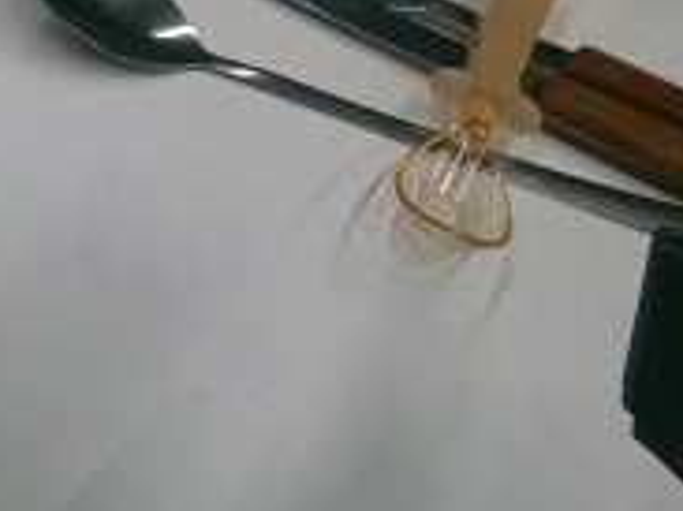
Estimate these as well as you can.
true distance point <27, 311> to point <80, 359> = 0.015 m
depth reading for point <199, 292> = 0.163 m
point <240, 438> depth (from camera) = 0.147 m
point <423, 408> depth from viewpoint = 0.162 m
camera-to-point <80, 359> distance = 0.147 m
